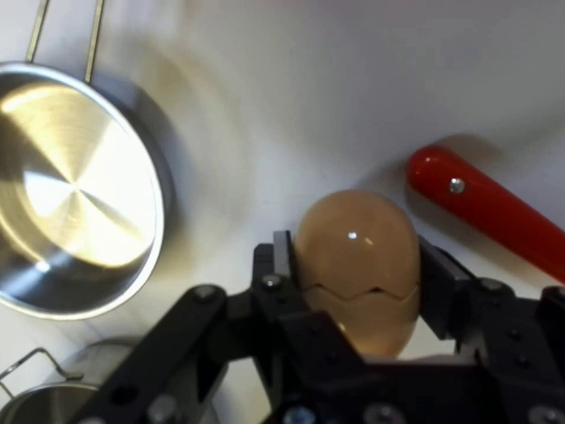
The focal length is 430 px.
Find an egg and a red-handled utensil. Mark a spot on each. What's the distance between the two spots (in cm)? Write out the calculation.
Egg: pixel (358, 229), depth ~ 14.5 cm
Red-handled utensil: pixel (512, 220), depth ~ 15.0 cm
Difference in the image plane ~ 5.5 cm
Depth difference = 15.0 - 14.5 = 0.5 cm
Distance = sqrt(difference in the image plane**2 + depth difference**2) = sqrt(5.5**2 + 0.5**2) = 5.5 cm
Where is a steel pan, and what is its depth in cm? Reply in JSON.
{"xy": [45, 191], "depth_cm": 19.1}
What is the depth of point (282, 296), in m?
0.120
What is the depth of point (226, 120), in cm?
17.3
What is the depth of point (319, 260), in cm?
14.7
